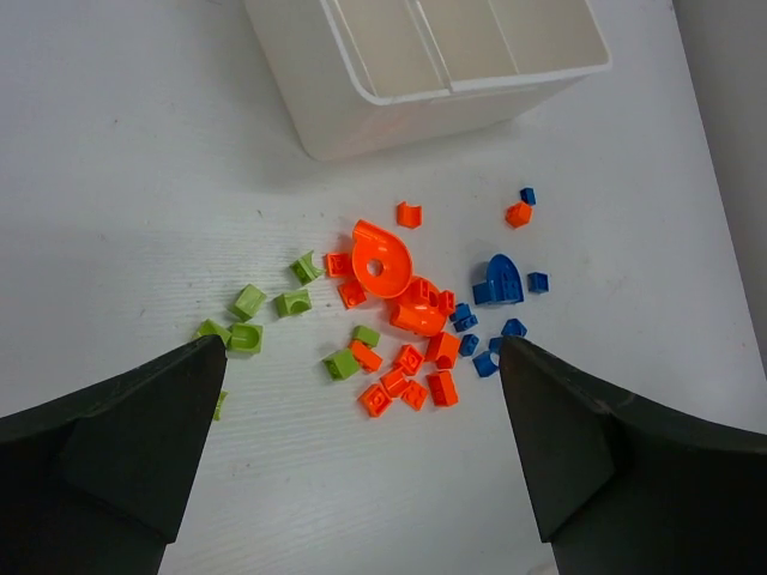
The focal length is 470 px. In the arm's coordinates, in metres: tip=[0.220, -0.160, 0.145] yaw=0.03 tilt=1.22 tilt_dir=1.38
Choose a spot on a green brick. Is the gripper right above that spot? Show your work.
Green brick: pixel (342, 365)
Going straight down, the gripper lands at: (246, 382)
Gap right in the image ≈ 0.054 m
Gap up in the image ≈ 0.011 m
Image right, in the arm's axes = (cos(yaw), sin(yaw)) = (cos(0.03), sin(0.03)) = (1.000, 0.030)
Image up, in the arm's axes = (-sin(yaw), cos(yaw)) = (-0.030, 1.000)
Move = gap right × image right + gap up × image up = 0.054 × (1.000, 0.030) + 0.011 × (-0.030, 1.000) = (0.054, 0.013) m
New position = tip + move = (0.220, -0.160) + (0.054, 0.013) = (0.274, -0.147) m
Distance to move = √(0.054² + 0.013²) = 0.056 m
Lined up (within 0.02 m)? 0.056 ≥ 0.02, so no
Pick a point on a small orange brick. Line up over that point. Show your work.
Small orange brick: pixel (372, 362)
Going straight down, the gripper lands at: (246, 382)
Gap right in the image ≈ 0.080 m
Gap up in the image ≈ 0.016 m
Image right, in the arm's axes = (cos(yaw), sin(yaw)) = (cos(0.03), sin(0.03)) = (1.000, 0.030)
Image up, in the arm's axes = (-sin(yaw), cos(yaw)) = (-0.030, 1.000)
Move = gap right × image right + gap up × image up = 0.080 × (1.000, 0.030) + 0.016 × (-0.030, 1.000) = (0.080, 0.018) m
New position = tip + move = (0.220, -0.160) + (0.080, 0.018) = (0.300, -0.142) m
Distance to move = √(0.080² + 0.018²) = 0.082 m
Lined up before the move (within 0.02 m)? 0.082 ≥ 0.02, so no
